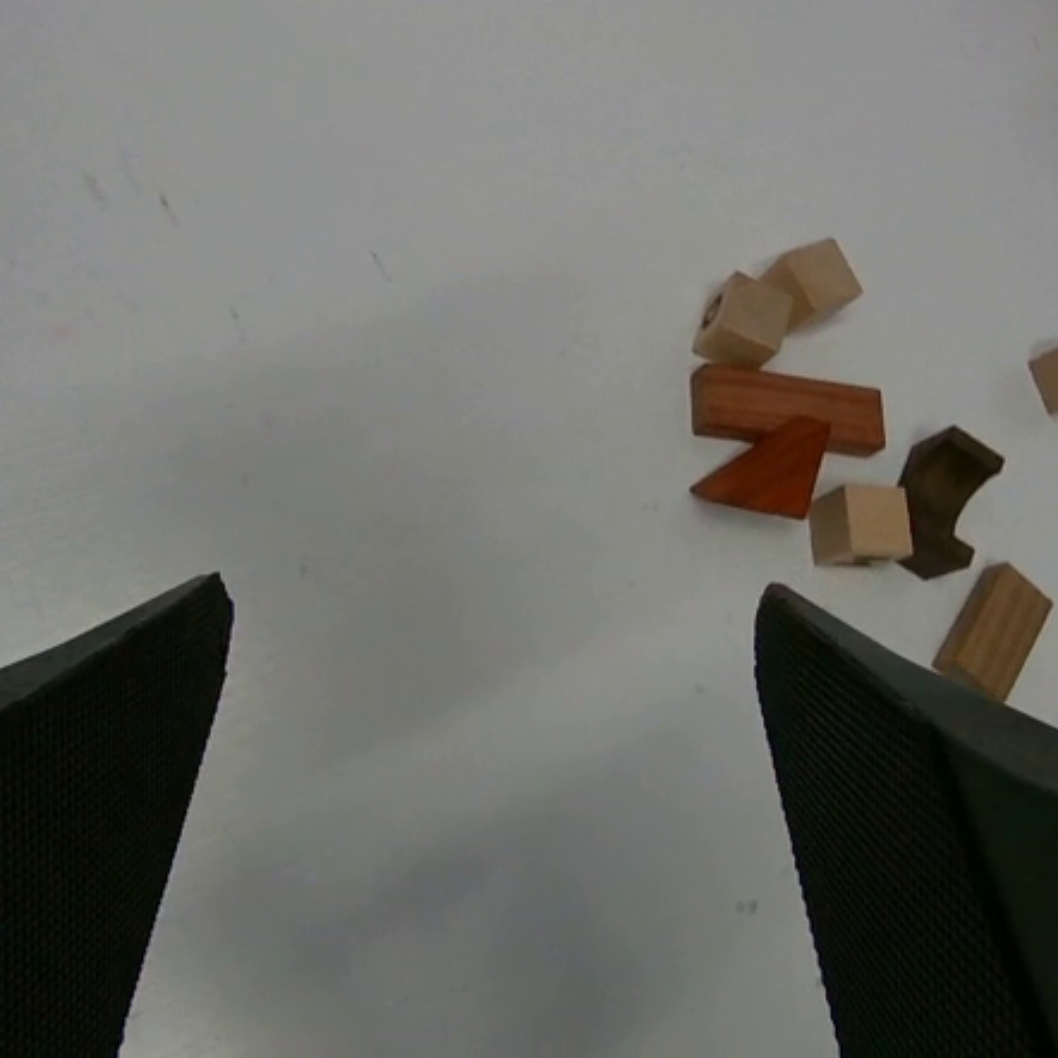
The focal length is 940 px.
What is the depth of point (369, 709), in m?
0.341
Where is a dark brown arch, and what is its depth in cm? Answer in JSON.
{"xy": [946, 501], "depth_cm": 42.3}
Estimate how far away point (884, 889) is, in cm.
9.5
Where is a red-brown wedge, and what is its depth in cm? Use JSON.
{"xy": [767, 472], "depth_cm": 38.2}
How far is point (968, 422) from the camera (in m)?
0.456
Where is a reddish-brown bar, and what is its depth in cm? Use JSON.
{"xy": [786, 408], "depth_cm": 41.1}
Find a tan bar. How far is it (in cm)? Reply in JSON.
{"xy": [992, 630], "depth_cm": 40.7}
